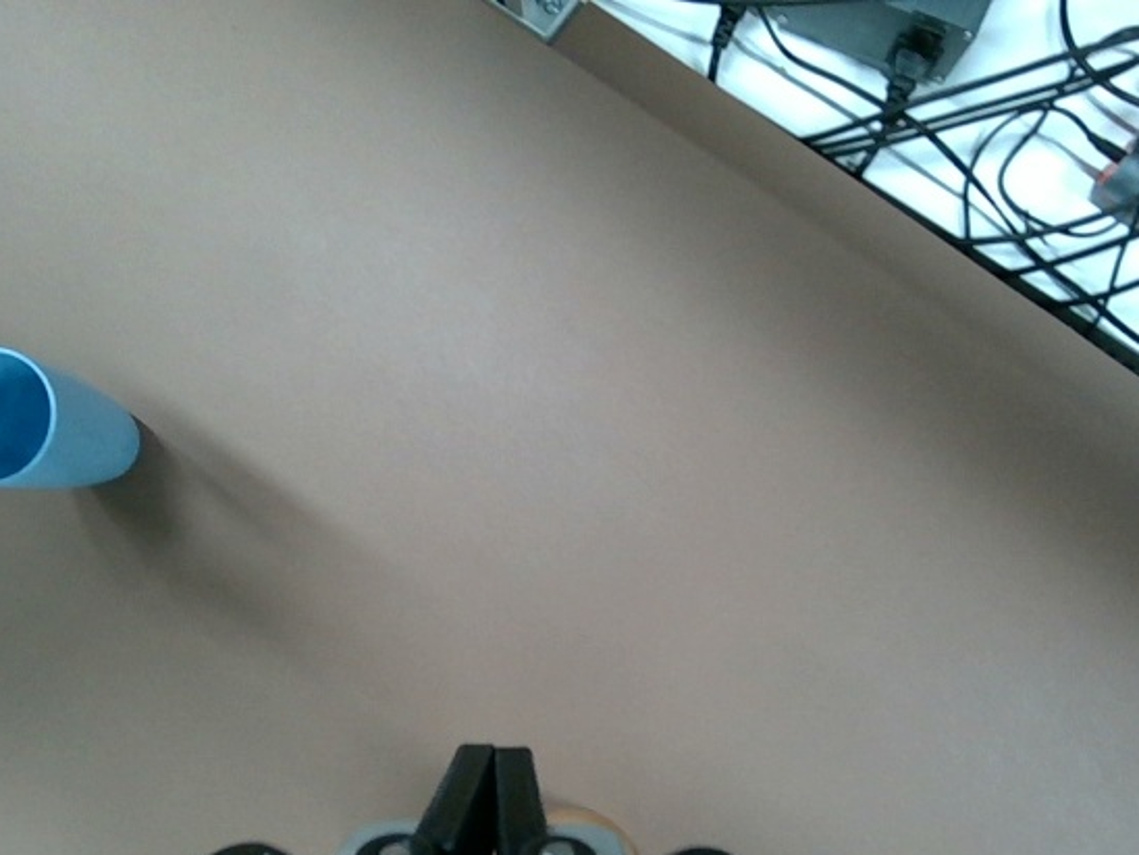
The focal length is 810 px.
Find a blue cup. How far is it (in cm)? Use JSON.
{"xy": [9, 421], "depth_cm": 49.5}
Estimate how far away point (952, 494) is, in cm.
50.6
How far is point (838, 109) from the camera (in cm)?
52.8
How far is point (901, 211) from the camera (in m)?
0.521
